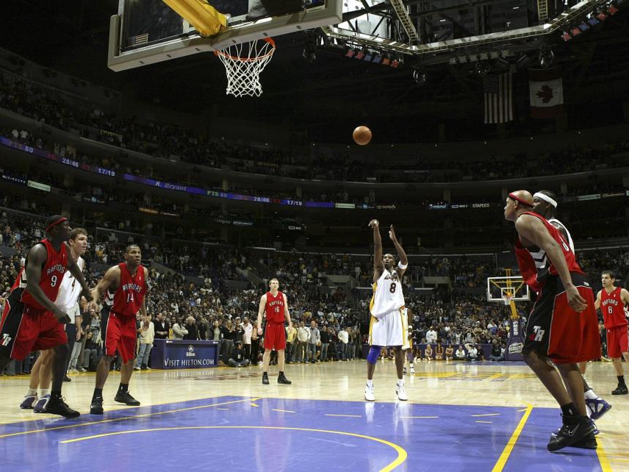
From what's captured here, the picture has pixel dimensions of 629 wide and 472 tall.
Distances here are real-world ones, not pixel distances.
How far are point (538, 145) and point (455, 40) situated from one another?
75.8ft

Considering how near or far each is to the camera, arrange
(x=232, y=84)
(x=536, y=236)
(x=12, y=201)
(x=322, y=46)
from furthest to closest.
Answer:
(x=12, y=201) → (x=322, y=46) → (x=232, y=84) → (x=536, y=236)

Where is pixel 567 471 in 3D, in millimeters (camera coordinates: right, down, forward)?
(1662, 1547, 3773)

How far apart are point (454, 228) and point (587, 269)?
9989 mm

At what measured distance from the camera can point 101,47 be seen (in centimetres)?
3309

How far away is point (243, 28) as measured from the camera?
7781 mm

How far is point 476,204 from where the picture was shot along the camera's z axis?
40.7m

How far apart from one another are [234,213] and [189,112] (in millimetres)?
7851

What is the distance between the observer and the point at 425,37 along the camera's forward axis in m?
24.1

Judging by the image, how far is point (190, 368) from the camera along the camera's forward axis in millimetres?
17029

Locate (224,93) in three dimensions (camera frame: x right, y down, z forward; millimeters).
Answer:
(-6031, -9569, 38053)

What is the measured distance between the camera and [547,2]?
19868mm

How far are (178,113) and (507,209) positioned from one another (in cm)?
3776

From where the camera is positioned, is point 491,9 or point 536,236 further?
point 491,9

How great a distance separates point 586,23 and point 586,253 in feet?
72.5

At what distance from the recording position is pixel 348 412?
6.62 meters

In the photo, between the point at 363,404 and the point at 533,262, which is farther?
the point at 363,404

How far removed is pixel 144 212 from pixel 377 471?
108ft

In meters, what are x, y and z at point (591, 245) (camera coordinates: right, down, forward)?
(19.11, 0.63, 39.64)

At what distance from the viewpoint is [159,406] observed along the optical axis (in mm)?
7029

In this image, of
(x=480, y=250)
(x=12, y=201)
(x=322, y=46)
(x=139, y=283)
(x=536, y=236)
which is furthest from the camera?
(x=480, y=250)

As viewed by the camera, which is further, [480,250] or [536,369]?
[480,250]

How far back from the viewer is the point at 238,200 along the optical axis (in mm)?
39255
